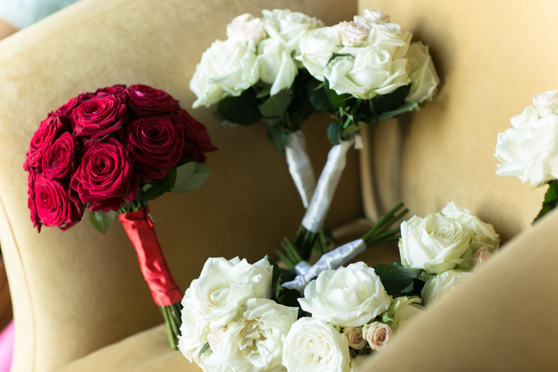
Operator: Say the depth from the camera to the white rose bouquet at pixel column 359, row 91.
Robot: 59.2 cm
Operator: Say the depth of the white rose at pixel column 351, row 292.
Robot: 48.2 cm
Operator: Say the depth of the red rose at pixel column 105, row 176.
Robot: 52.4 cm
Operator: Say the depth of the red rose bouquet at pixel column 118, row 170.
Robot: 52.5 cm
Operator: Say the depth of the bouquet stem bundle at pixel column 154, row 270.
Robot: 64.2 cm
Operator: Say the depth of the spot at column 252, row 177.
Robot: 77.4 cm
